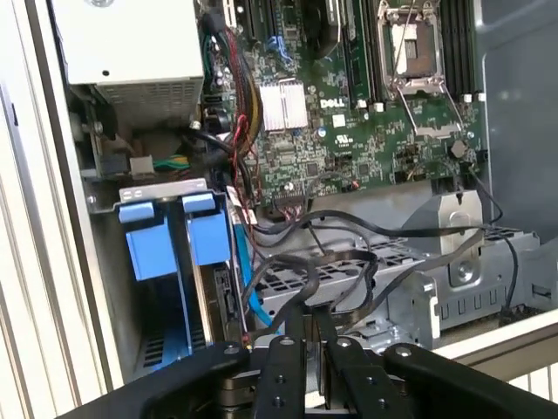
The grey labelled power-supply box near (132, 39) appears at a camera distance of 16.4 centimetres.
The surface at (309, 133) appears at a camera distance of 34.7 centimetres.
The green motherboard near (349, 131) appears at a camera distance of 36.1 centimetres.
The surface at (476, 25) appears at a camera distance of 39.6 centimetres.
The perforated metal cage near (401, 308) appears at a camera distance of 27.2 centimetres.
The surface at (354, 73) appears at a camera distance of 34.6 centimetres.
